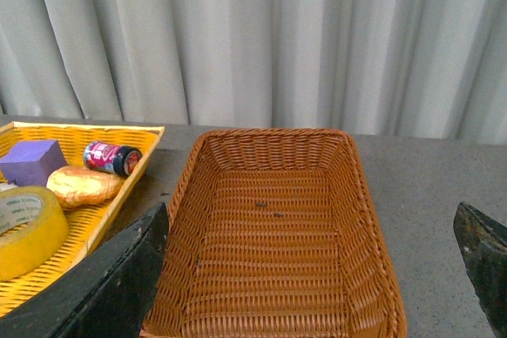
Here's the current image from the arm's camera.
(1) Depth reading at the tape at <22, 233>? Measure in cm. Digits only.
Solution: 38.9
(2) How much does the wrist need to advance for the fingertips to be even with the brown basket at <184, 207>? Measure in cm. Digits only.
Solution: 24.5
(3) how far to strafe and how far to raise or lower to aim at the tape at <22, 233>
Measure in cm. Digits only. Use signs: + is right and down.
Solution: [-29.6, 22.3]
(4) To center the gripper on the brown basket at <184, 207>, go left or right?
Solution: left
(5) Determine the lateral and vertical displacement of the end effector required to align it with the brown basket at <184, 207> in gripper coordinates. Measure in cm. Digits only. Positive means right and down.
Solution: [-12.0, 22.1]
